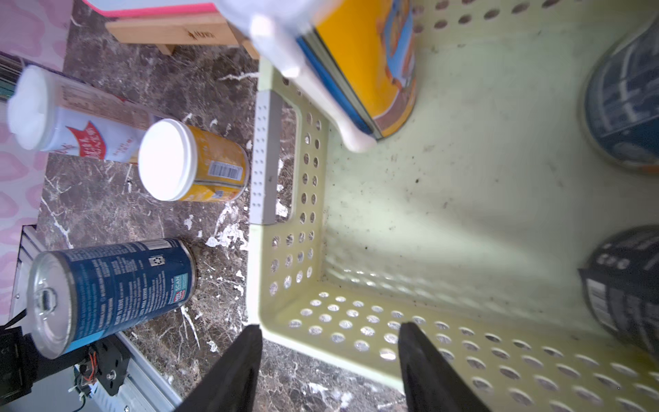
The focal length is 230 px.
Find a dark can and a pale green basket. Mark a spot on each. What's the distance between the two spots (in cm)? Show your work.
Dark can: at (97, 289), depth: about 19.9 cm
Pale green basket: at (444, 230), depth: about 17.8 cm
Gap across the image: about 29.4 cm
Depth gap = 19.9 - 17.8 = 2.1 cm
Straight-line distance = sqrt(gap across the image^2 + depth gap^2) = sqrt(29.4^2 + 2.1^2) = 29.5 cm
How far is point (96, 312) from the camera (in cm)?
19.8
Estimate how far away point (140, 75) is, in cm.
33.4
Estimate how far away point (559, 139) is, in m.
0.151
